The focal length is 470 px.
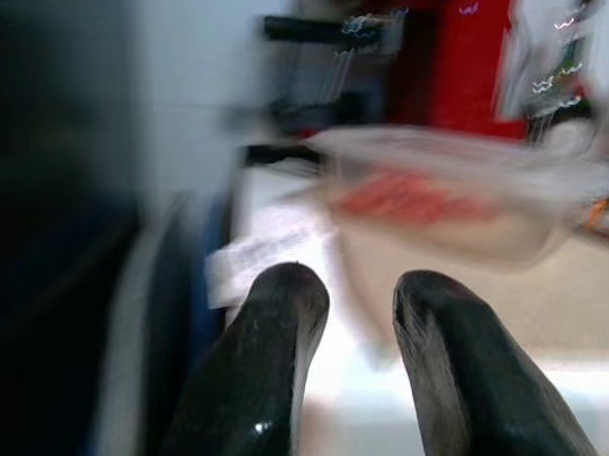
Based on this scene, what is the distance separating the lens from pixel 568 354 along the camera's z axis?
0.573ft

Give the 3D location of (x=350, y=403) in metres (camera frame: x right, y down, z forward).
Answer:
(0.014, 0.054, 0.139)

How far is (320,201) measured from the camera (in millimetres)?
334

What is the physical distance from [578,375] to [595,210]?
7.99 inches

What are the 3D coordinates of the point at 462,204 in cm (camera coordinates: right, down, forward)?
(9.0, -1.4, 26.1)

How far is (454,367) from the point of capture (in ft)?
0.214

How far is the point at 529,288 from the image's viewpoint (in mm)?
226

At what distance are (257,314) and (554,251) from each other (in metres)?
0.253

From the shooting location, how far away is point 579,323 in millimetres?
197

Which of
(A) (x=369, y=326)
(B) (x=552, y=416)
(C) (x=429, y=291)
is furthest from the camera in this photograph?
(A) (x=369, y=326)

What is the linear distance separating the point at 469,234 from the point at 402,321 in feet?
0.593

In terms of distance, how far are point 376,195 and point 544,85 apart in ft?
1.515

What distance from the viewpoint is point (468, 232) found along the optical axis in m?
0.263

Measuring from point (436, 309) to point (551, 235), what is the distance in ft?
0.680

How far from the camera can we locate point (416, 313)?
0.284 feet

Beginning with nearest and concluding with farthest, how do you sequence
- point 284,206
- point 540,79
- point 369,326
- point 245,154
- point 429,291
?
point 429,291, point 369,326, point 284,206, point 245,154, point 540,79

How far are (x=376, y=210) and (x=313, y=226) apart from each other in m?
0.045

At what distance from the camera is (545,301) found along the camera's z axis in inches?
8.41

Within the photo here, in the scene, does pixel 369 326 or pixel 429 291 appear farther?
pixel 369 326

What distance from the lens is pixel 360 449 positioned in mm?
127

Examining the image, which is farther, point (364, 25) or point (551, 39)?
point (551, 39)

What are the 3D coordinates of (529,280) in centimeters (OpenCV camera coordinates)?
(11.7, 2.7, 23.4)

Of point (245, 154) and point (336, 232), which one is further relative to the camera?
point (245, 154)
